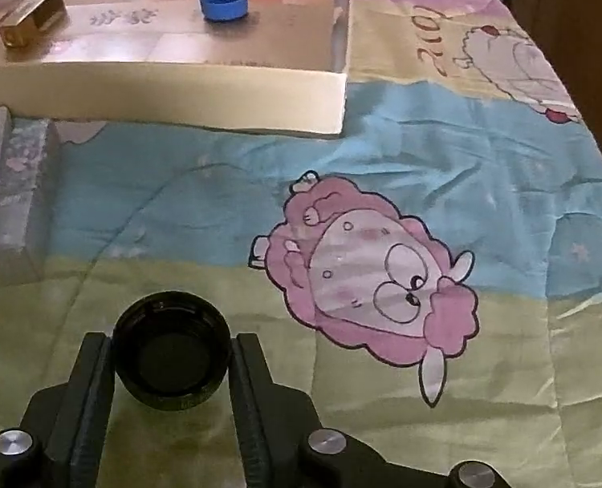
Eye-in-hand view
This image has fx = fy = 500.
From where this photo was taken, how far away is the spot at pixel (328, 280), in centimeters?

16.5

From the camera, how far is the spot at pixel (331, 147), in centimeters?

20.8

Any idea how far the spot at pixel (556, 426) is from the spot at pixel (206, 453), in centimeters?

10.6

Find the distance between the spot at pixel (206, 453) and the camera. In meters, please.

0.123

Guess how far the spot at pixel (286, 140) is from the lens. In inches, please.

8.2

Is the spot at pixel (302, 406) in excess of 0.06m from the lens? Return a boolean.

True

